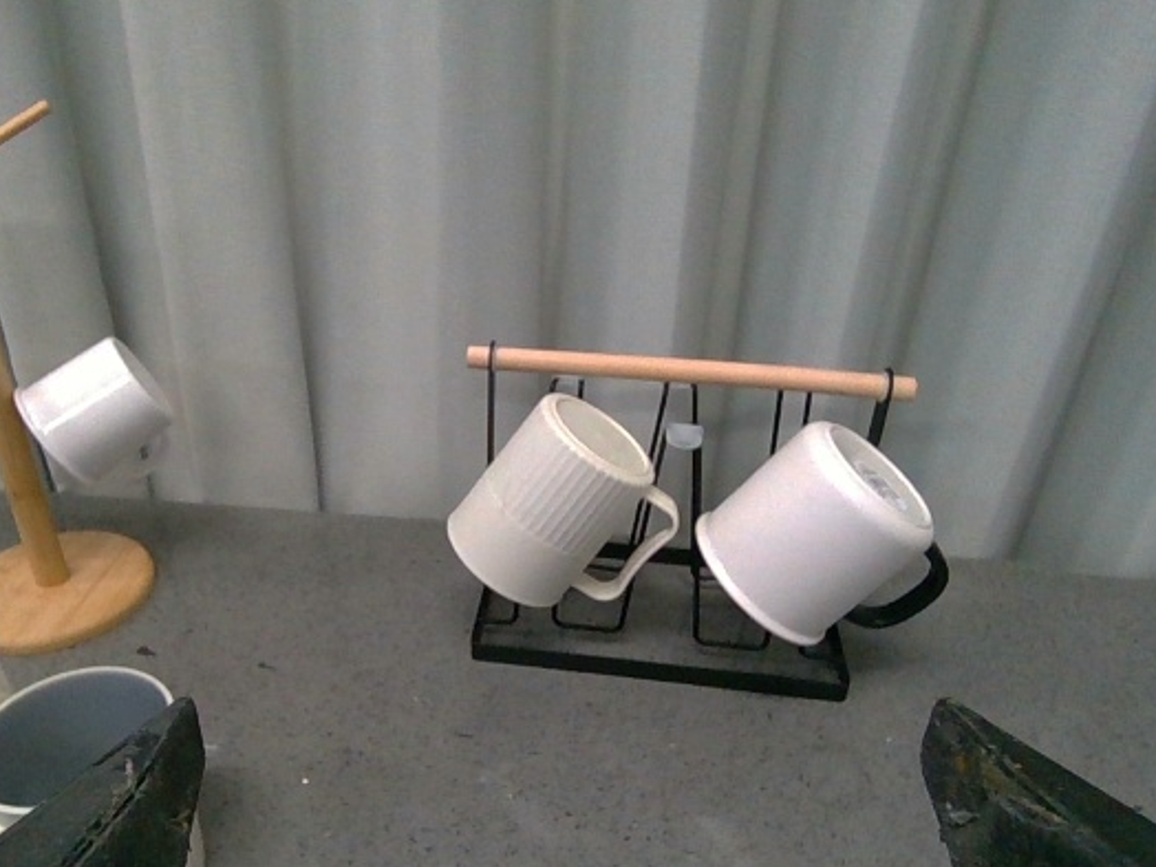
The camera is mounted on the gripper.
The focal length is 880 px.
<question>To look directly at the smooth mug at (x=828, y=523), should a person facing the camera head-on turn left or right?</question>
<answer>left</answer>
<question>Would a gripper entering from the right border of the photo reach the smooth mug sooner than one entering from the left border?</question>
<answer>yes</answer>
